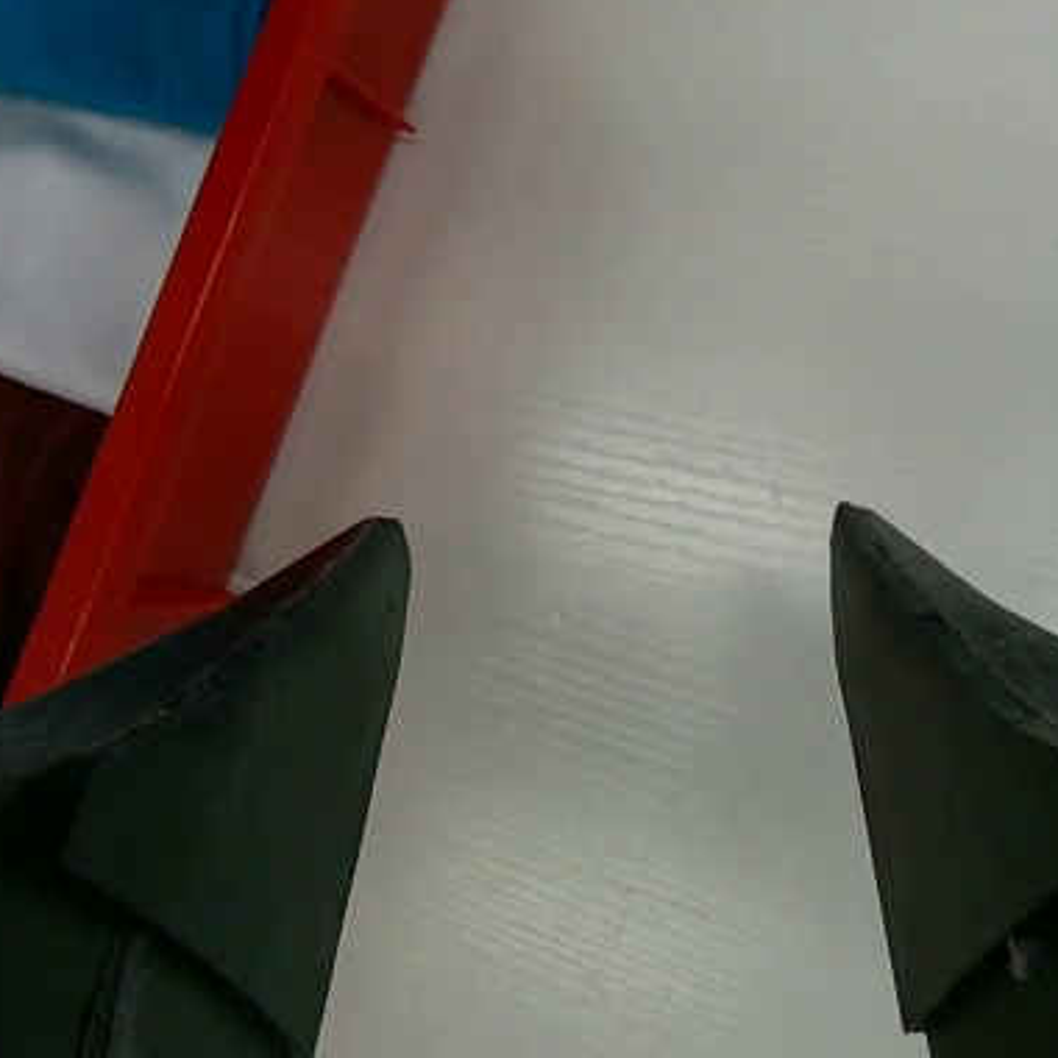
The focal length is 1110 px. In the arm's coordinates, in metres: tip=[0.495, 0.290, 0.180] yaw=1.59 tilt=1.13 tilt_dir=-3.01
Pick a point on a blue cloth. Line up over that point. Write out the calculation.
Blue cloth: pixel (126, 12)
Where the gripper would land: (770, 598)
Offset right in the picture: about -0.154 m
Offset up in the picture: about 0.152 m
Picture right, in the arm's axes = (cos(yaw), sin(yaw)) = (cos(1.59), sin(1.59)) = (-0.019, 1.000)
Picture up, in the arm's axes = (-sin(yaw), cos(yaw)) = (-1.000, -0.019)
Move = offset right * picture right + offset up * picture up = -0.154 * (-0.019, 1.000) + 0.152 * (-1.000, -0.019) = (-0.149, -0.157) m
Goal = tip + move = (0.495, 0.290) + (-0.149, -0.157) = (0.346, 0.133) m
Length of the move = sqrt((-0.149)^2 + (-0.157)^2) = 0.216 m
Lined up to begin with (within 0.02 m)? 0.216 >= 0.02, so no
